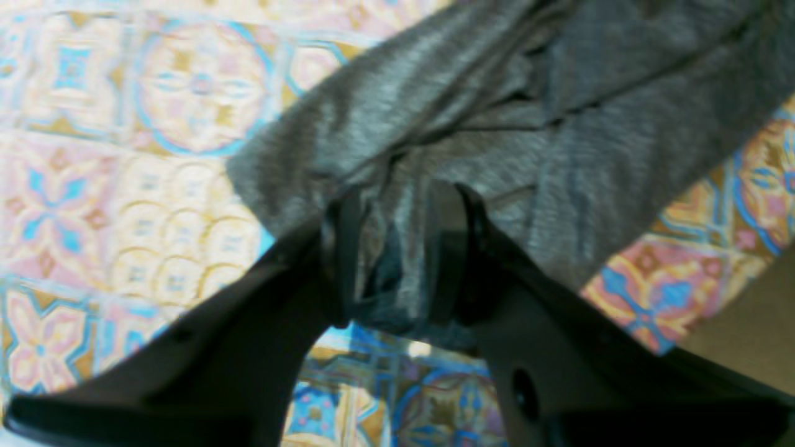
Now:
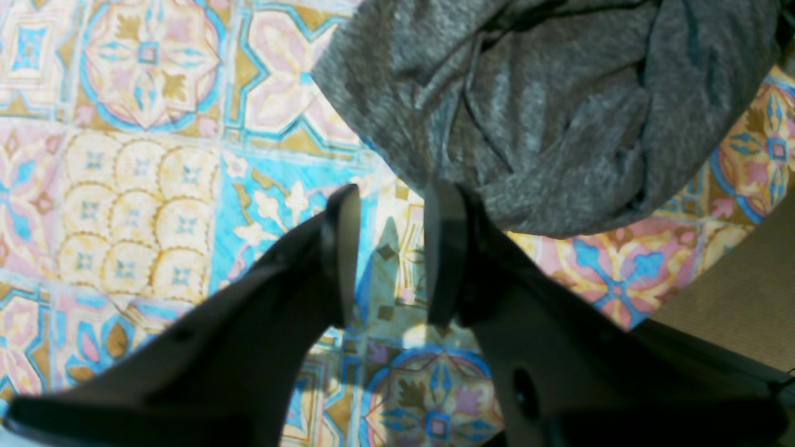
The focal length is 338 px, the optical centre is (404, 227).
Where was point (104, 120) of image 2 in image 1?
[160, 145]
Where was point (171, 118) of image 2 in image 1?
[222, 144]
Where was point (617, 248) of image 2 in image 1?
[644, 277]
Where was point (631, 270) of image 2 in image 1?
[659, 299]
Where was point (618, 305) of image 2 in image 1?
[646, 332]
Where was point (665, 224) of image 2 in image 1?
[691, 254]
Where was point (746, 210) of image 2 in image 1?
[767, 242]
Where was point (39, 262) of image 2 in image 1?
[90, 274]
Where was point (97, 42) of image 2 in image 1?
[151, 72]
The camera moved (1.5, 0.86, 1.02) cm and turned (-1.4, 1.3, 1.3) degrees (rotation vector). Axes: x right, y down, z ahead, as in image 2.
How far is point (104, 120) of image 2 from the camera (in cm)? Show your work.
In image 1: (160, 145)
Lens distortion: small
Corrected for the turn = (160, 145) rotated by (1.4, -1.3, -1.3) degrees = (145, 141)
Disparity in x = 145 - 104 = 41 px
Pixels from centre = 145 - 404 = -259 px
Depth = (focal length · move right - pixels from centre · move ahead) / disparity = (338 · 1.5 - (-259) · 1.02) / 41 = (507 - (-264.18)) / 41 = 771.18 / 41 = 18.8 cm
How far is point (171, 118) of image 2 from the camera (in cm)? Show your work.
In image 1: (222, 144)
Lens distortion: small
Corrected for the turn = (222, 144) rotated by (1.4, -1.3, -1.3) degrees = (209, 138)
Disparity in x = 209 - 171 = 38 px
Pixels from centre = 209 - 404 = -195 px
Depth = (focal length · move right - pixels from centre · move ahead) / disparity = (338 · 1.5 - (-195) · 1.02) / 38 = (507 - (-198.9)) / 38 = 705.9 / 38 = 18.6 cm
